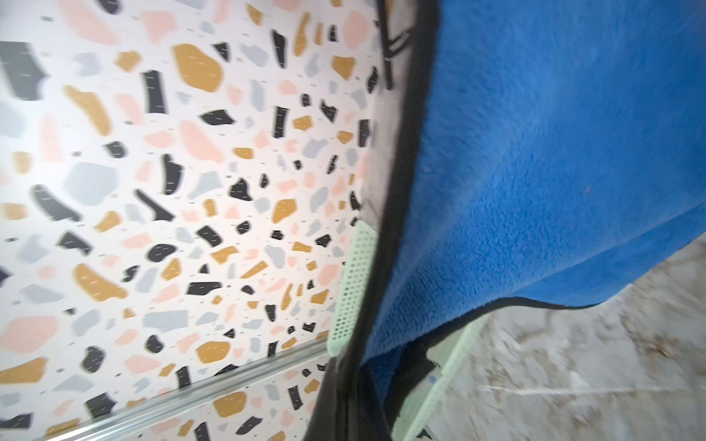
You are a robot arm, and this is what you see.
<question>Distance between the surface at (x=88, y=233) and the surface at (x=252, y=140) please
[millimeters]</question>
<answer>273</answer>
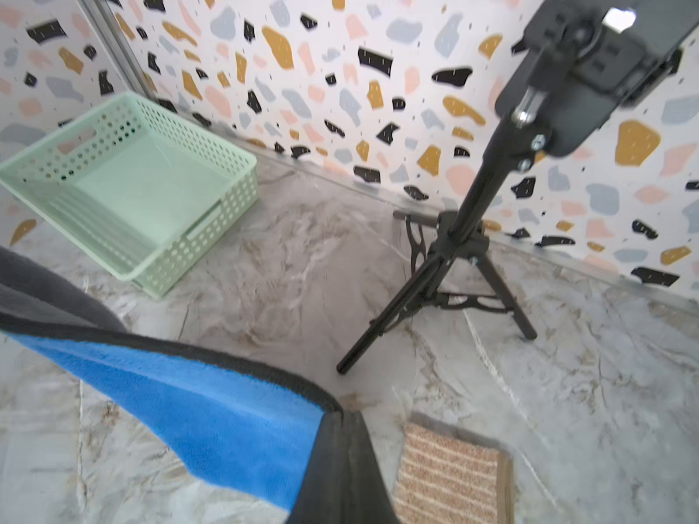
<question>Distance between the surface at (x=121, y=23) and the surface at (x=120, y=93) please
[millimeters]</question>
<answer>119</answer>
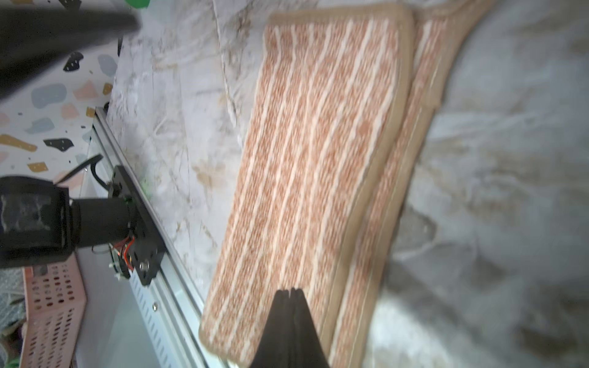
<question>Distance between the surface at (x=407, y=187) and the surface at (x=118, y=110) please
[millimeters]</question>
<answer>486</answer>
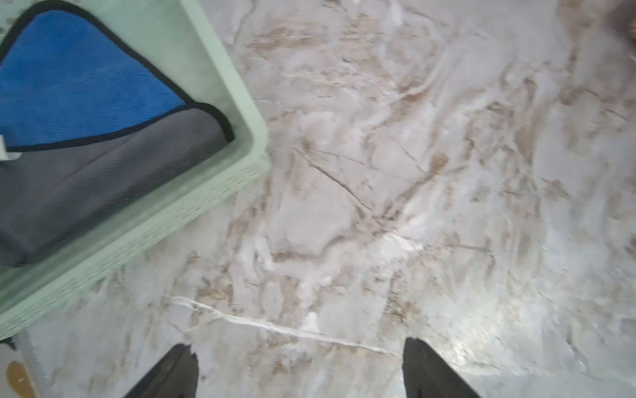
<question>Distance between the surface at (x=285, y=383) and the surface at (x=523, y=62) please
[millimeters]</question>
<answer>342</answer>
